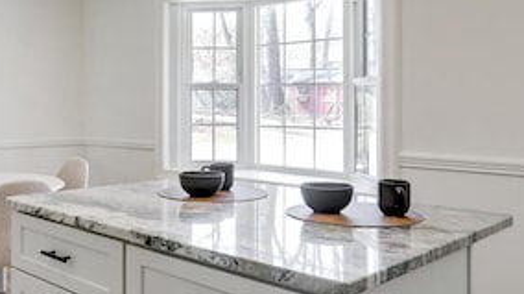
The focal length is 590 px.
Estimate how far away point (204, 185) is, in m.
1.891
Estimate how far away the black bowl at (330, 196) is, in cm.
158.9
